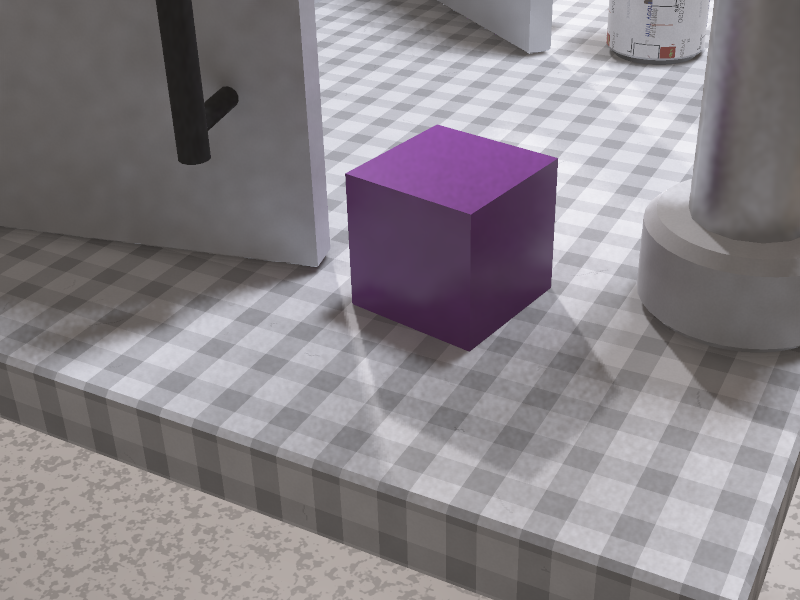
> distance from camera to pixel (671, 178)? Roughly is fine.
roughly 48 centimetres
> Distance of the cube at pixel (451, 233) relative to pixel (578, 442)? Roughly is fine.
roughly 8 centimetres
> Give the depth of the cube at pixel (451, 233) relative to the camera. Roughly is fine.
roughly 35 centimetres
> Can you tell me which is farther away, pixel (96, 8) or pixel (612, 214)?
pixel (612, 214)
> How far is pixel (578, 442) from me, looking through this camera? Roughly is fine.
roughly 33 centimetres
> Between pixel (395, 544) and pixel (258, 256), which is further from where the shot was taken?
pixel (258, 256)
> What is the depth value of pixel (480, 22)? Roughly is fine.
roughly 65 centimetres
